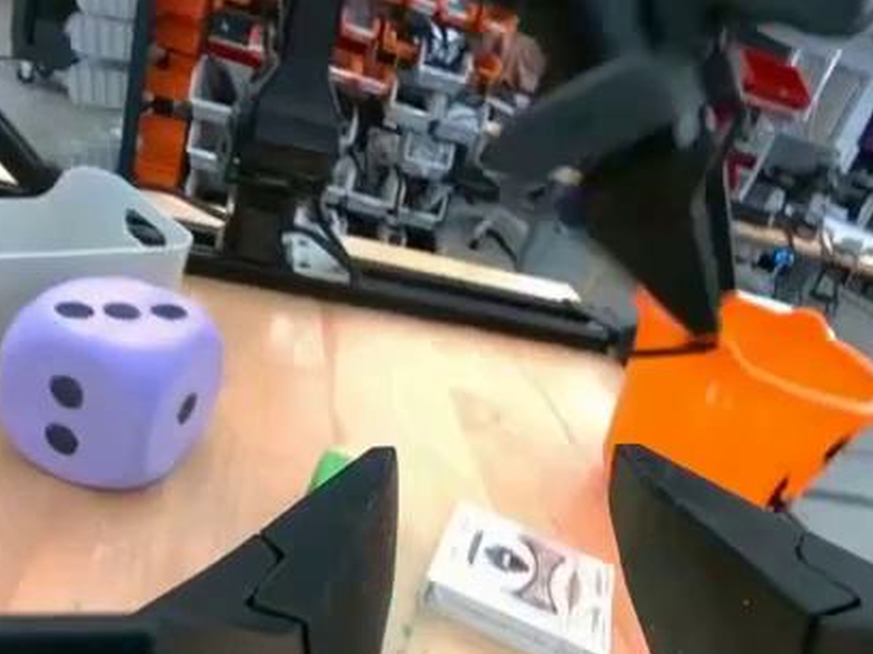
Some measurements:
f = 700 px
Give an estimate of the overall length of the black-and-white printed card box at pixel column 513, row 584. Use millimetres. Use a full sentence.
Lengthwise, the black-and-white printed card box at pixel column 513, row 584 comes in at around 91 millimeters.
depth from camera for the black-and-white printed card box at pixel column 513, row 584
Use millimetres. Use a full sentence.
The black-and-white printed card box at pixel column 513, row 584 sits 338 millimeters from the camera.
